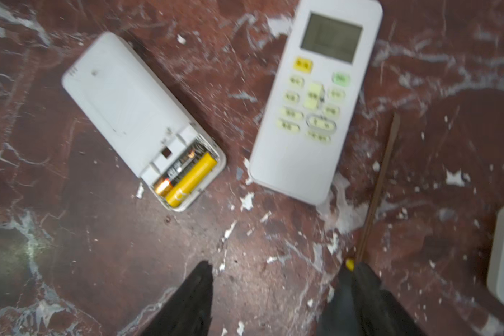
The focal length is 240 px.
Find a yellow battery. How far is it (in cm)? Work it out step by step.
Position in the image: (205, 166)
Opposite edges: (169, 204), (212, 157)
Size in the image = sqrt((212 - 169)^2 + (204 - 157)^2) = 64 px
Physical size ≈ 4.3 cm
Depth = focal length * physical size / size in the image = 240 * 4.3 / 64 = 16.1 cm
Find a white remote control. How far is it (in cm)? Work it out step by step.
Position in the image: (329, 45)
Opposite edges: (274, 80), (354, 105)
Size in the image = sqrt((354 - 274)^2 + (105 - 80)^2) = 84 px
Physical size ≈ 5.5 cm
Depth = focal length * physical size / size in the image = 240 * 5.5 / 84 = 15.7 cm
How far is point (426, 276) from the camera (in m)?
0.160
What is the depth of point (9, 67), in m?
0.205
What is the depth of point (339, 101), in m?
0.156
